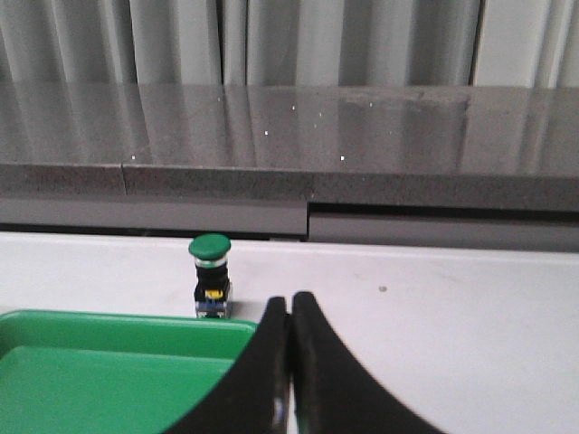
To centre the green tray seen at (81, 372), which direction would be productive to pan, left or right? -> left
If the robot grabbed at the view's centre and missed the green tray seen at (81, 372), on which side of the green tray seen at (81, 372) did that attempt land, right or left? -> right
